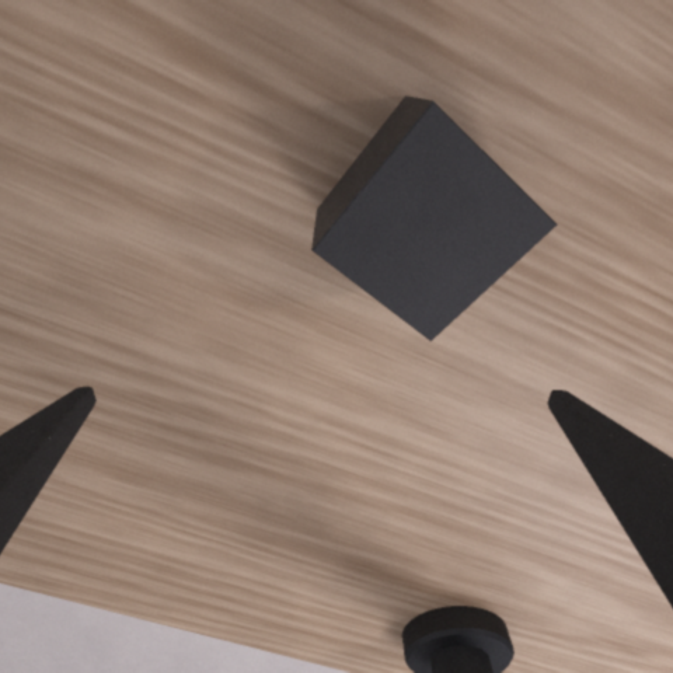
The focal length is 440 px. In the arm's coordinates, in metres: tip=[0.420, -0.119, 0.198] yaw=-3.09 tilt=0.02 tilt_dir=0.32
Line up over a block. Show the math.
Block: at (425, 219)
Going straight down, the gripper lands at: (327, 231)
Offset right in the picture ≈ 0.033 m
Offset up in the picture ≈ 0.021 m
Picture right, in the arm's axes = (cos(yaw), sin(yaw)) = (cos(-3.09), sin(-3.09)) = (-0.999, -0.052)
Picture up, in the arm's axes = (-sin(yaw), cos(yaw)) = (0.052, -0.999)
Move = offset right * picture right + offset up * picture up = 0.033 * (-0.999, -0.052) + 0.021 * (0.052, -0.999) = (-0.032, -0.023) m
New position = tip + move = (0.420, -0.119) + (-0.032, -0.023) = (0.388, -0.142) m
Length of the move = sqrt((-0.032)^2 + (-0.023)^2) = 0.039 m
Lined up already (within 0.02 m)? 0.039 >= 0.02, so no
